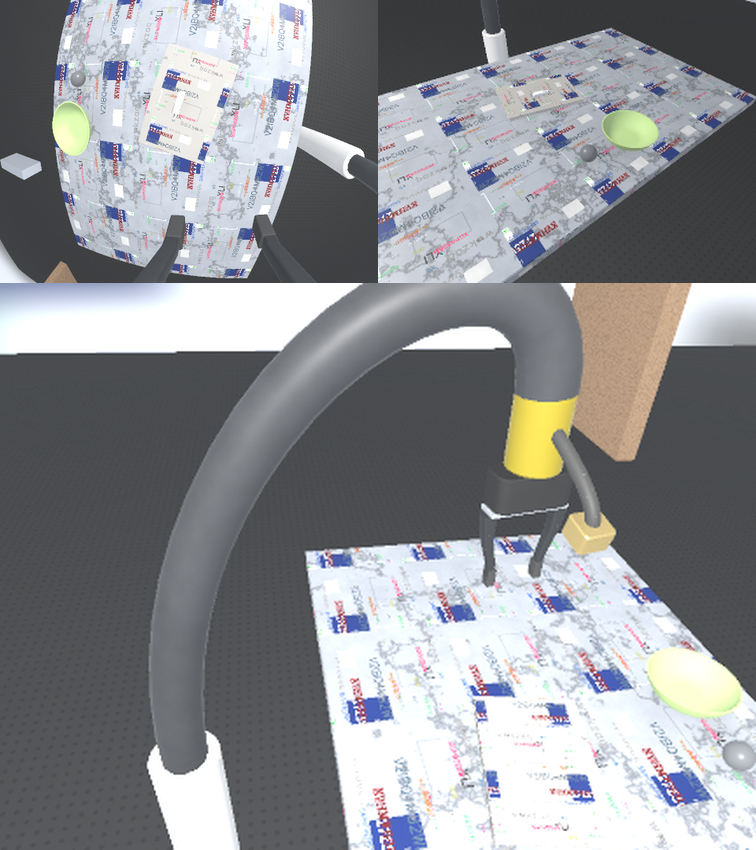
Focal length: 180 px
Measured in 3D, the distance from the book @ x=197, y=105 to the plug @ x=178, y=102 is 4 cm.
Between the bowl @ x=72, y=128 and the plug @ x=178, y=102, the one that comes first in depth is the plug.
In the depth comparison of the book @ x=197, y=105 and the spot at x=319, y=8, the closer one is the book @ x=197, y=105.
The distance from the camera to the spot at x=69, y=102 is 36 cm.
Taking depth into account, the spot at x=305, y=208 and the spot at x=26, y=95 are 256 cm apart.
